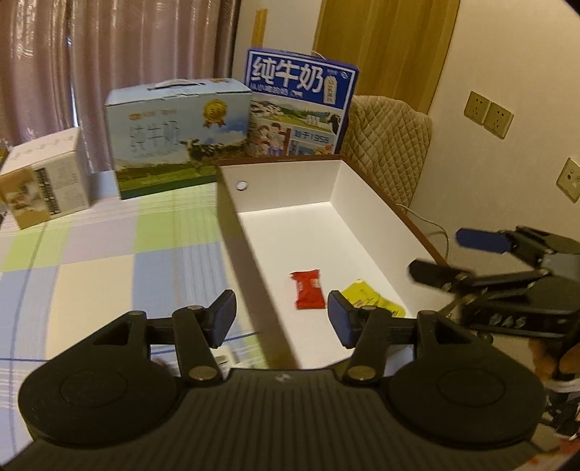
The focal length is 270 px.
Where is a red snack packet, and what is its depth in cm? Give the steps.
Location: (307, 290)
Edge pixels: (297, 292), (321, 288)
Apparent size = √((321 - 297)² + (292 - 288)²) = 24 px
True size ≈ 3.6 cm
Depth = focal length · true size / apparent size = 270 · 3.6 / 24 = 40.5 cm
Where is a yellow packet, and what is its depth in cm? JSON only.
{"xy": [373, 298], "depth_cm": 39.2}
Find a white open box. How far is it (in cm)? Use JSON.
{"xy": [366, 203], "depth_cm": 46.4}
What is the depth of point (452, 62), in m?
0.65
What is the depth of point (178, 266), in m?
0.39
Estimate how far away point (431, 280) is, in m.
0.16
